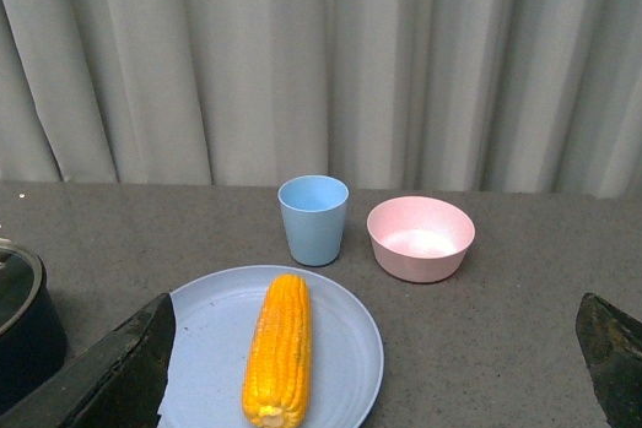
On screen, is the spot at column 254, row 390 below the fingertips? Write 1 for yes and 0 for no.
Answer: 1
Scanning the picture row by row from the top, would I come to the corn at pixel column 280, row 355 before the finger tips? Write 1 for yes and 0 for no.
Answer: 0
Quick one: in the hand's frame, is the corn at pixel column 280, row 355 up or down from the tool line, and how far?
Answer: 23.0 cm down
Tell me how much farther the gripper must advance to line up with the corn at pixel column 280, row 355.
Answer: 19.3 cm
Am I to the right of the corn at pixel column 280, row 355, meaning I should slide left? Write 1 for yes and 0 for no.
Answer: 1
